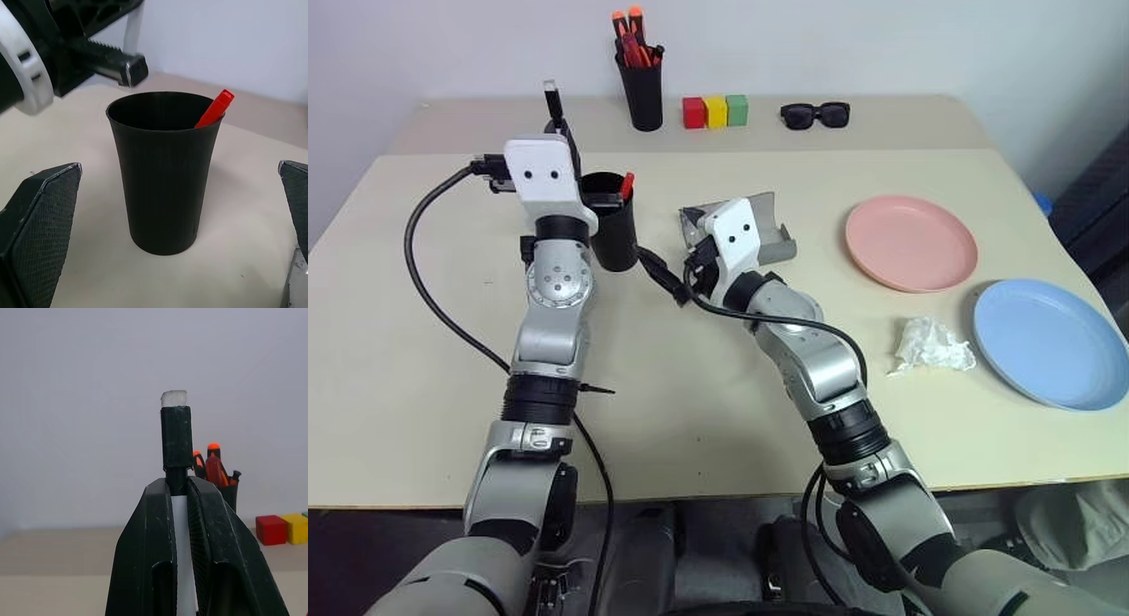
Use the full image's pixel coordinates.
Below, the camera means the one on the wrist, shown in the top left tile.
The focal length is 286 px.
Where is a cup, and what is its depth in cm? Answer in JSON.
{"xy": [165, 172], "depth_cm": 18.0}
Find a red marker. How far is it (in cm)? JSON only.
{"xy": [216, 108], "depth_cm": 18.1}
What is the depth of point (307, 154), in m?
0.370
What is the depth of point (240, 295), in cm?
19.5
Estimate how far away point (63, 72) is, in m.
0.130
